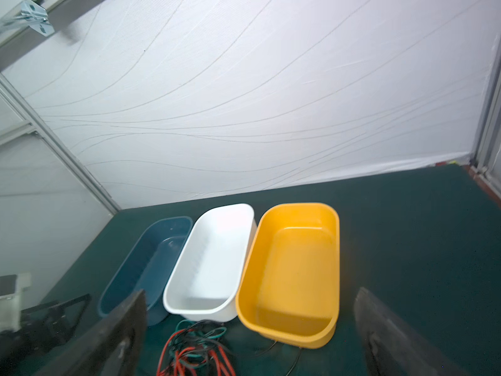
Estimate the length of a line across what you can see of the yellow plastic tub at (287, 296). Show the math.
Real span ≈ 24.8 cm
Edge pixels: (278, 340), (312, 203)
Span in the image = √((312 - 278)² + (340 - 203)²) = 141 px
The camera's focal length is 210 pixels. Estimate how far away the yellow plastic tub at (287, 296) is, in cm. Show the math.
Distance from the camera = focal length · real span / span in the image = 210 · 24.8 / 141 = 36.9 cm
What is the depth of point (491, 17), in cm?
36.1
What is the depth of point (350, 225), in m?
0.467
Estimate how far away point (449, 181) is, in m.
0.465
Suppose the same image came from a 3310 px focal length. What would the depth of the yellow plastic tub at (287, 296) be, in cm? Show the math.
Distance from the camera = focal length · real span / span in the image = 3310 · 24.8 / 141 = 582.2 cm
